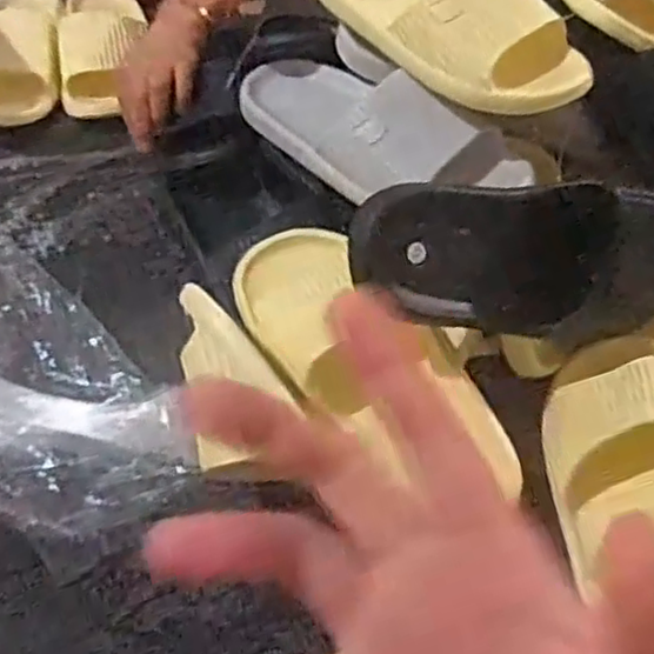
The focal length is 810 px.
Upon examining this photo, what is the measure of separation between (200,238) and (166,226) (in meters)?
0.064

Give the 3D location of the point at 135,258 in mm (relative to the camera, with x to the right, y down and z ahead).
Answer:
(-164, -63, 714)

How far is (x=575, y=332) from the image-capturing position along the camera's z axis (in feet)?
1.928

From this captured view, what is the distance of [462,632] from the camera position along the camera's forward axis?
0.216 metres

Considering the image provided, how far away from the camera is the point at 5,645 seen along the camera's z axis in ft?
1.675

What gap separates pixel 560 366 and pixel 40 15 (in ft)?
2.142

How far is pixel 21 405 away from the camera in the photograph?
0.602 meters

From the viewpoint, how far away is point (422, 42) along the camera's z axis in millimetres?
557

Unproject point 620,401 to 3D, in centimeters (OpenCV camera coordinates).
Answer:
(20.3, 5.0, 55.5)

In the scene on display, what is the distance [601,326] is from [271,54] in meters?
0.359

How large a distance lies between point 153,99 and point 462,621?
0.610m

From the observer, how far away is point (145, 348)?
0.660 metres

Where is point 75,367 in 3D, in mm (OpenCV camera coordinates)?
(-182, 26, 619)

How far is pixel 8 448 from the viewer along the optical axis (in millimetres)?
581

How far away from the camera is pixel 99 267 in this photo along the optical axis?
0.700 m

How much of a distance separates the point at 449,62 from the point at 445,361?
211mm

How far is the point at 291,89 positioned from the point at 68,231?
0.231 metres

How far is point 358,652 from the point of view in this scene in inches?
8.95
